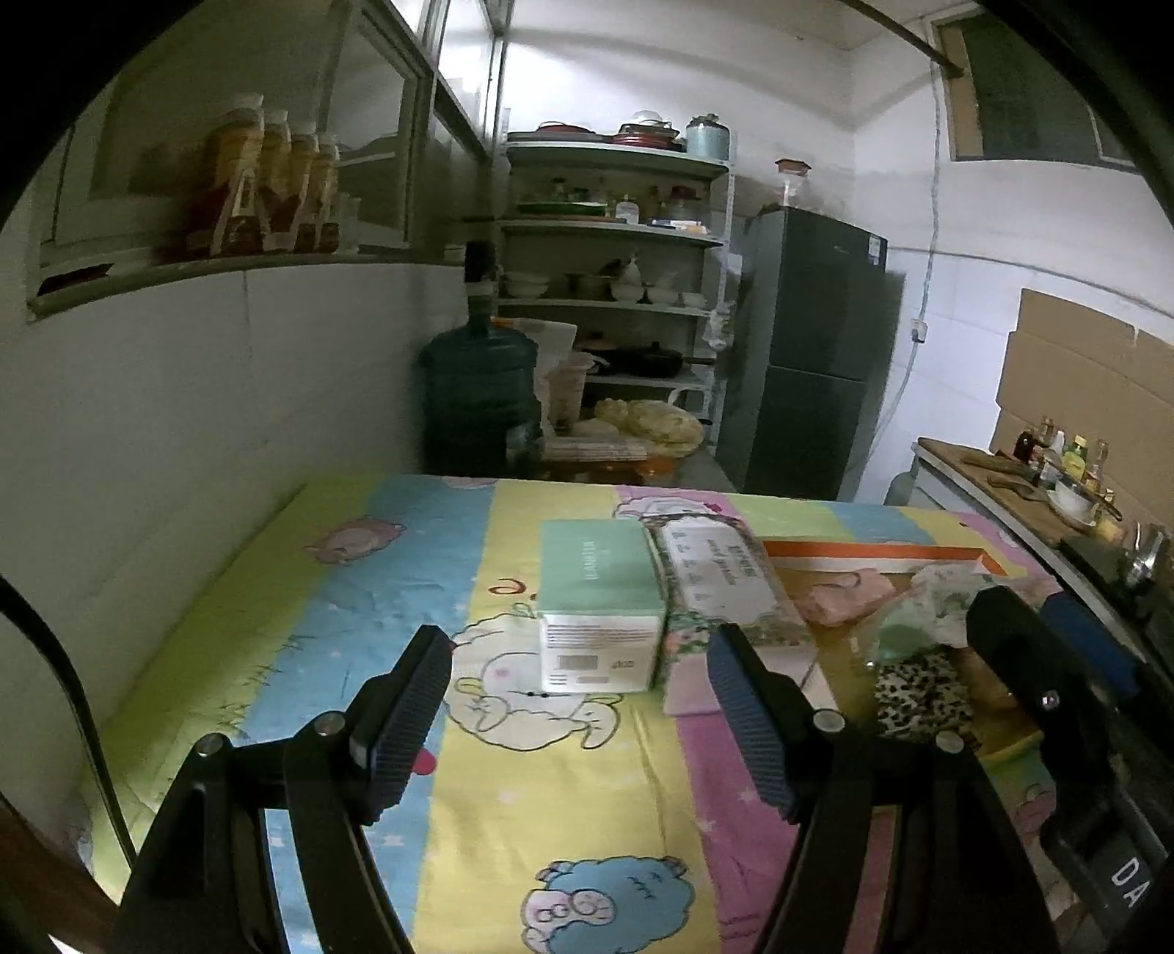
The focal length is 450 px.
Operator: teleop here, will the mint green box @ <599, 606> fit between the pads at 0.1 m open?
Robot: yes
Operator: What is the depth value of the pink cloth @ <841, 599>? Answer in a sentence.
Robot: The estimated depth of the pink cloth @ <841, 599> from the camera is 29.1 cm.
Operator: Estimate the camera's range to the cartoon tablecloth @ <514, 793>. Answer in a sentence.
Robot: From the viewpoint of this photo, the cartoon tablecloth @ <514, 793> is 18.7 cm away.
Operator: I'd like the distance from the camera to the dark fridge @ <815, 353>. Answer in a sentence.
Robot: The dark fridge @ <815, 353> sits 171.4 cm from the camera.
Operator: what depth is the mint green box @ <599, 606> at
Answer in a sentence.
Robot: The mint green box @ <599, 606> is at a depth of 21.5 cm.
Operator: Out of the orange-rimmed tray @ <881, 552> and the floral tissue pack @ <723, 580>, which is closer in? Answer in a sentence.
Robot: Between the orange-rimmed tray @ <881, 552> and the floral tissue pack @ <723, 580>, the one closer to the camera is the floral tissue pack.
